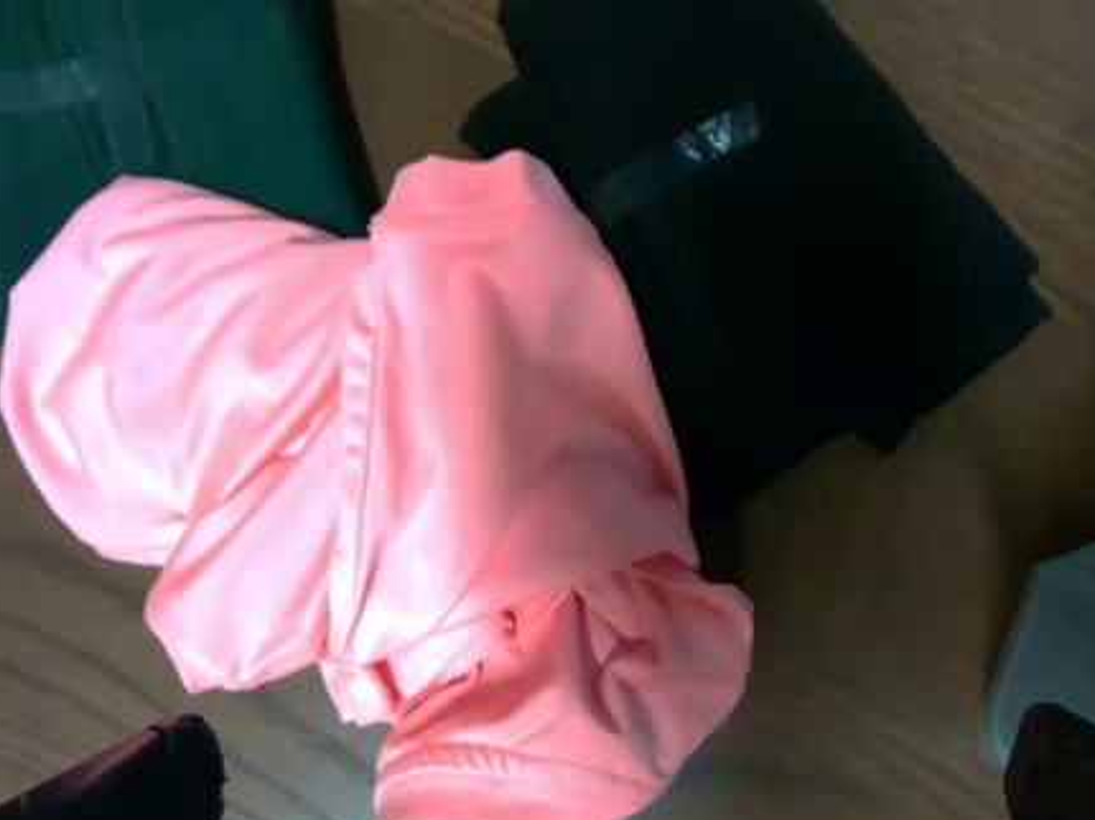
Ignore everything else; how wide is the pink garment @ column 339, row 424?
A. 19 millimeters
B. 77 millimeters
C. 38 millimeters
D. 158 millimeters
D. 158 millimeters
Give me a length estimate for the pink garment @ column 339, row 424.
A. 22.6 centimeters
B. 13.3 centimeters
A. 22.6 centimeters
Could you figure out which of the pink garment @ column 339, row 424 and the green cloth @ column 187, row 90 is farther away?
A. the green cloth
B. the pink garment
A. the green cloth
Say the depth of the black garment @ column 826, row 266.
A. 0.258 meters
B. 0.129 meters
A. 0.258 meters
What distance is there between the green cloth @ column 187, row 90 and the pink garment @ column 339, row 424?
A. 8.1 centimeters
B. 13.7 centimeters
B. 13.7 centimeters
